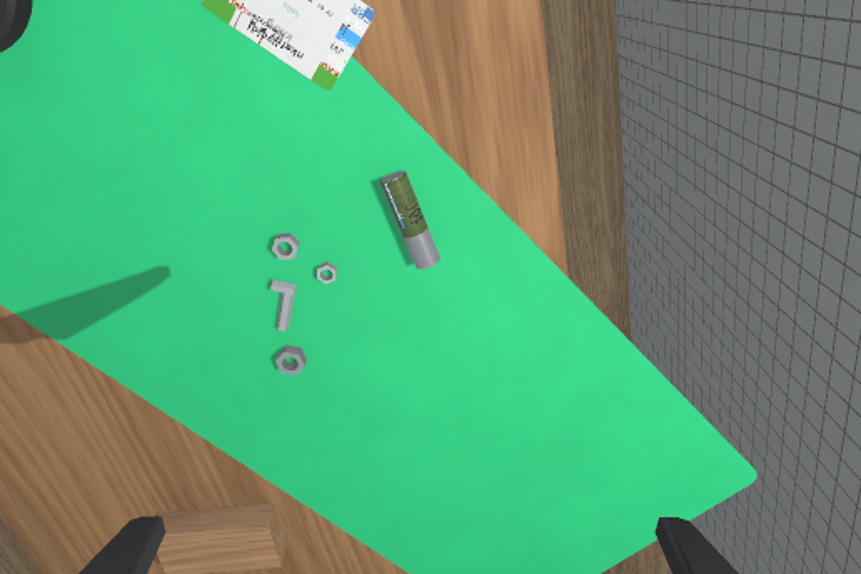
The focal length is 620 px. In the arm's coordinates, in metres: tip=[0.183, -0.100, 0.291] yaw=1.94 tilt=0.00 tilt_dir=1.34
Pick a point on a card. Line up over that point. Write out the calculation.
Card: at (286, 4)
Going straight down, the gripper lands at: (413, 145)
Offset right in the image: about -0.074 m
Offset up in the image: about 0.080 m
Image right, in the arm's axes = (cos(yaw), sin(yaw)) = (cos(1.94), sin(1.94)) = (-0.361, 0.933)
Image up, in the arm's axes = (-sin(yaw), cos(yaw)) = (-0.933, -0.361)
Move = offset right * image right + offset up * image up = -0.074 * (-0.361, 0.933) + 0.080 * (-0.933, -0.361) = (-0.048, -0.098) m
Target = tip + move = (0.183, -0.100) + (-0.048, -0.098) = (0.135, -0.198) m
Length of the move = sqrt((-0.048)^2 + (-0.098)^2) = 0.109 m
Lined up already (within 0.02 m)? 0.109 >= 0.02, so no
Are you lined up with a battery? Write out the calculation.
Battery: at (411, 219)
Going straight down, the gripper lands at: (413, 145)
Offset right in the image: about -0.001 m
Offset up in the image: about -0.044 m
Image right, in the arm's axes = (cos(yaw), sin(yaw)) = (cos(1.94), sin(1.94)) = (-0.361, 0.933)
Image up, in the arm's axes = (-sin(yaw), cos(yaw)) = (-0.933, -0.361)
Move = offset right * image right + offset up * image up = -0.001 * (-0.361, 0.933) + (-0.044) * (-0.933, -0.361) = (0.041, 0.015) m
Target = tip + move = (0.183, -0.100) + (0.041, 0.015) = (0.224, -0.085) m
Length of the move = sqrt(0.041^2 + 0.015^2) = 0.044 m
Lined up (within 0.02 m)? 0.044 >= 0.02, so no
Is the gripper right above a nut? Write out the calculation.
Nut: at (324, 277)
Going straight down, the gripper lands at: (413, 145)
Offset right in the image: about -0.062 m
Offset up in the image: about -0.093 m
Image right, in the arm's axes = (cos(yaw), sin(yaw)) = (cos(1.94), sin(1.94)) = (-0.361, 0.933)
Image up, in the arm's axes = (-sin(yaw), cos(yaw)) = (-0.933, -0.361)
Move = offset right * image right + offset up * image up = -0.062 * (-0.361, 0.933) + (-0.093) * (-0.933, -0.361) = (0.109, -0.024) m
Target = tip + move = (0.183, -0.100) + (0.109, -0.024) = (0.292, -0.124) m
Length of the move = sqrt(0.109^2 + (-0.024)^2) = 0.112 m
Lined up (within 0.02 m)? 0.112 >= 0.02, so no
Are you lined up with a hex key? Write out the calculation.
Hex key: at (284, 302)
Going straight down, the gripper lands at: (413, 145)
Offset right in the image: about -0.090 m
Offset up in the image: about -0.112 m
Image right, in the arm's axes = (cos(yaw), sin(yaw)) = (cos(1.94), sin(1.94)) = (-0.361, 0.933)
Image up, in the arm's axes = (-sin(yaw), cos(yaw)) = (-0.933, -0.361)
Move = offset right * image right + offset up * image up = -0.090 * (-0.361, 0.933) + (-0.112) * (-0.933, -0.361) = (0.137, -0.044) m
Target = tip + move = (0.183, -0.100) + (0.137, -0.044) = (0.320, -0.144) m
Length of the move = sqrt(0.137^2 + (-0.044)^2) = 0.144 m
Lined up (within 0.02 m)? 0.144 >= 0.02, so no
